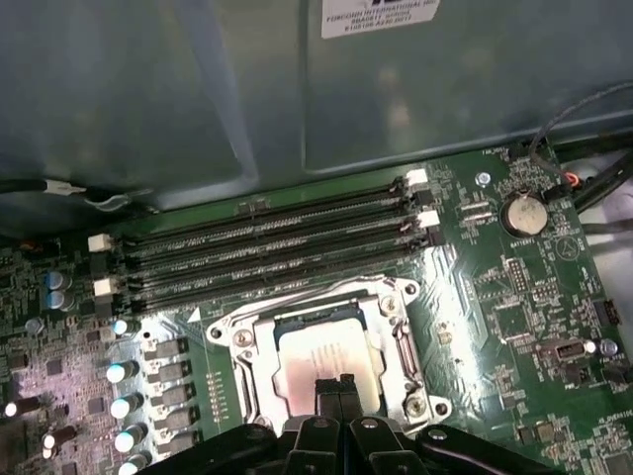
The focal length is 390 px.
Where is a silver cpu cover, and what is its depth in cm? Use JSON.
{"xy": [289, 341], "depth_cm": 17.6}
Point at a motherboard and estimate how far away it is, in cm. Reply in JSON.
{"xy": [438, 281], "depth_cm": 19.2}
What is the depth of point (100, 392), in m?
0.18
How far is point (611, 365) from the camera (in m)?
0.18
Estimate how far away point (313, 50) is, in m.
0.10
